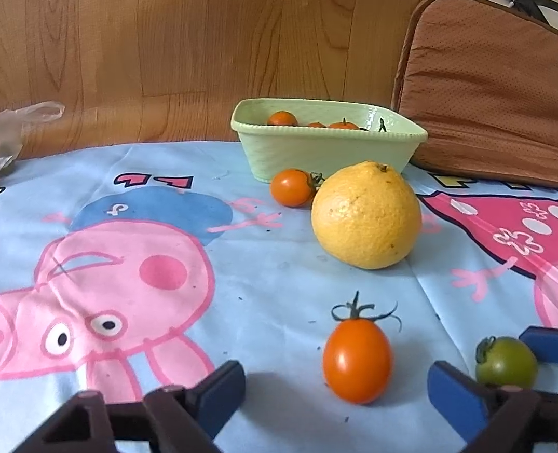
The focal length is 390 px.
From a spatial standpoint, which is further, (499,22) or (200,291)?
(499,22)

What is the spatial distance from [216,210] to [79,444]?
23.0 centimetres

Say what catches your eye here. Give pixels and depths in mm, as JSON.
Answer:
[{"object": "pale green bowl", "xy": [332, 155], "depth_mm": 309}, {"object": "big yellow citrus", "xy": [366, 215], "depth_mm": 199}, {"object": "green tomato", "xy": [507, 361], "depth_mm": 133}, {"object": "orange cherry tomato", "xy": [356, 363], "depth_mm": 135}, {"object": "brown cushion", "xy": [498, 93], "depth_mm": 462}]

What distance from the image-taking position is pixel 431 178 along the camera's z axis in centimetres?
36.0

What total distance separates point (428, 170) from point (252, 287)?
0.868ft

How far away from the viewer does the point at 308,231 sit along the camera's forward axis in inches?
10.17

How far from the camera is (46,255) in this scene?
23.2 centimetres

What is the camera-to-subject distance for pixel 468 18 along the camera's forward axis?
1.351 ft

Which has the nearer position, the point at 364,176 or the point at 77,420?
the point at 77,420

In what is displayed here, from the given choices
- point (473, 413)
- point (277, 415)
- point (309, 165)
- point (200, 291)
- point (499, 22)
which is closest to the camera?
point (473, 413)

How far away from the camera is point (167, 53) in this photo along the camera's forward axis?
0.439 meters

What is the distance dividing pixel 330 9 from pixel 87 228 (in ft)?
1.201

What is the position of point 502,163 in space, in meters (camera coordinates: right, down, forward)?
(0.260, -0.082, 0.401)

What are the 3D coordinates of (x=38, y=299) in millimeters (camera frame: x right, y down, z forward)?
(-143, 36, 192)

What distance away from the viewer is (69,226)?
0.264 metres

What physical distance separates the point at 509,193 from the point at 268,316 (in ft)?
0.970

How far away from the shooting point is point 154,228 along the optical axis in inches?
10.27

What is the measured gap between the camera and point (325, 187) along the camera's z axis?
0.220 m
